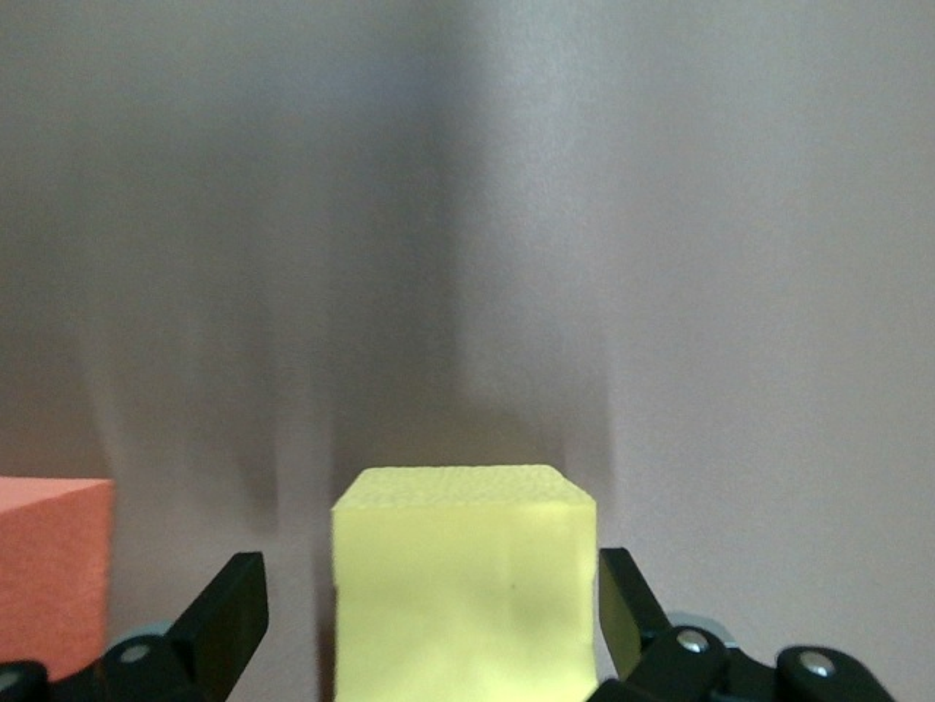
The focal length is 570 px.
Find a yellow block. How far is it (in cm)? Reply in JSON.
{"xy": [465, 563], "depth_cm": 12.8}
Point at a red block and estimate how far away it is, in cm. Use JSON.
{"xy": [56, 519], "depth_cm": 15.1}
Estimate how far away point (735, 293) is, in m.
0.194
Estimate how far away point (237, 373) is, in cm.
18.2
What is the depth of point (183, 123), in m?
0.187
